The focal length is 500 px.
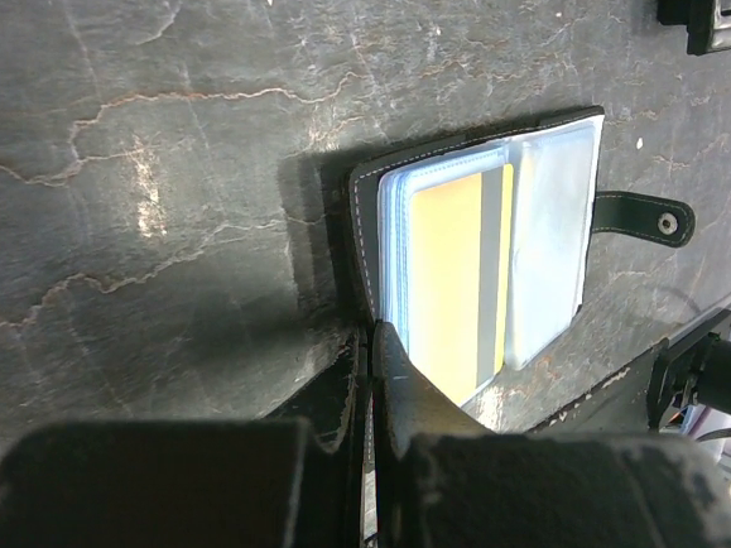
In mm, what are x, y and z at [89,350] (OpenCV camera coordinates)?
(-59, 16, 107)

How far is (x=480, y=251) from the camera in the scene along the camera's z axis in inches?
6.78

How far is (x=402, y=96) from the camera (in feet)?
0.482

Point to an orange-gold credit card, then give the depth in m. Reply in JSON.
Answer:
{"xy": [452, 273], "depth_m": 0.165}

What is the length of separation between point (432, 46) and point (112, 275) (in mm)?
111

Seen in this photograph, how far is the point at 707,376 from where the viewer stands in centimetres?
41.9

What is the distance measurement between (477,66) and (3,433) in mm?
164

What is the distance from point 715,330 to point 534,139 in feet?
1.355

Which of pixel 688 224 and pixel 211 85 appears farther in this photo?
pixel 688 224

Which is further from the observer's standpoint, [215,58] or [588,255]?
[588,255]

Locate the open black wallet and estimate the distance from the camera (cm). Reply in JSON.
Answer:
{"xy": [359, 221], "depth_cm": 13.8}

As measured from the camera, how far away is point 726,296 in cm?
50.3

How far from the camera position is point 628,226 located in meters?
0.234

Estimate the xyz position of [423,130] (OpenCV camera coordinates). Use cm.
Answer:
(1.8, -4.5, 15.6)

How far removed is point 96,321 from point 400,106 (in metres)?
0.100

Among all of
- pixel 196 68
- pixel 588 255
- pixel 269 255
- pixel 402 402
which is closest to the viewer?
pixel 402 402

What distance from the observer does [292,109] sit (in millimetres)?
125

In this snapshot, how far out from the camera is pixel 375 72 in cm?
13.8

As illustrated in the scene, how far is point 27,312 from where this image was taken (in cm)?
9.8
